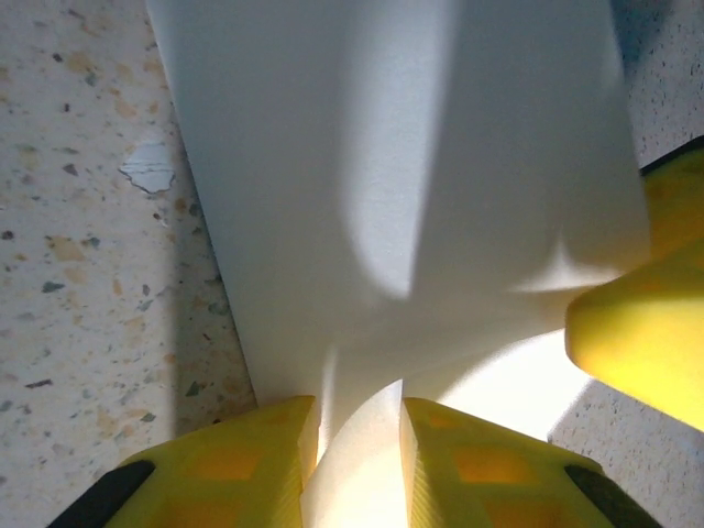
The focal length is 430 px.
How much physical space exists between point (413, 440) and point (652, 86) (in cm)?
19.5

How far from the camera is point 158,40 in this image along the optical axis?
0.071 m

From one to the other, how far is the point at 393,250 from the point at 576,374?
0.350 feet

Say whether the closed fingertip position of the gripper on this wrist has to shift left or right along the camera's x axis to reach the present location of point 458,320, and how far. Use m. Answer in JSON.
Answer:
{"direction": "right", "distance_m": 0.028}

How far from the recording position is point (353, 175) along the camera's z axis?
0.096m

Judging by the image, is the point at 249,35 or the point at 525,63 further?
the point at 525,63

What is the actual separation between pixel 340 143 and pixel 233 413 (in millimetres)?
60

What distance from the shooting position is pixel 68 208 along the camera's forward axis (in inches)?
2.61

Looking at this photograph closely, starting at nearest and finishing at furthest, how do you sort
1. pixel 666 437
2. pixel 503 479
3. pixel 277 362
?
pixel 503 479
pixel 277 362
pixel 666 437

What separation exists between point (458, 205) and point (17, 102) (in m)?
0.093

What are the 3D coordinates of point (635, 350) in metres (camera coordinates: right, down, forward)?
(0.053, 0.016, 0.079)

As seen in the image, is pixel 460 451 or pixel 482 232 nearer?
pixel 460 451

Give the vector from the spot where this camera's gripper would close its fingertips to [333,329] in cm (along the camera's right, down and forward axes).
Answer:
(-0.5, -1.9, 0.3)

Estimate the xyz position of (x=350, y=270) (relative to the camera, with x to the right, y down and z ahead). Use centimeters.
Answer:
(0.0, 0.1, 9.7)

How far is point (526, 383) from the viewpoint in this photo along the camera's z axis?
144 millimetres

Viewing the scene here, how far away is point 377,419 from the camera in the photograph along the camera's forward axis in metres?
0.107

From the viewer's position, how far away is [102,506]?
55 mm

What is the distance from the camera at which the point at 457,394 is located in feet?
0.408

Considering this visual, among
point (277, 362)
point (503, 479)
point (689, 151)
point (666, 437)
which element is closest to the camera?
point (503, 479)

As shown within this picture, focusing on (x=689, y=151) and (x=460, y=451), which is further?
(x=689, y=151)

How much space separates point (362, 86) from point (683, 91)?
196 mm

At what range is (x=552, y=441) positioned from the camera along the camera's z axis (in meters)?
0.161

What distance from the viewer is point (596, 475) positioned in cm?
6.1

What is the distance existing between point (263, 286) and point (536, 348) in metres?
0.098

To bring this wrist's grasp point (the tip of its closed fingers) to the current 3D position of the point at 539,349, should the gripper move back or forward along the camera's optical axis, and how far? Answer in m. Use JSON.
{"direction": "forward", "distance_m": 0.049}

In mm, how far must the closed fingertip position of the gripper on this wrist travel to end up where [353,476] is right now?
23

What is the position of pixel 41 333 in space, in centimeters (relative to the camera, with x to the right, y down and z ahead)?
(-4.8, 1.1, 6.5)
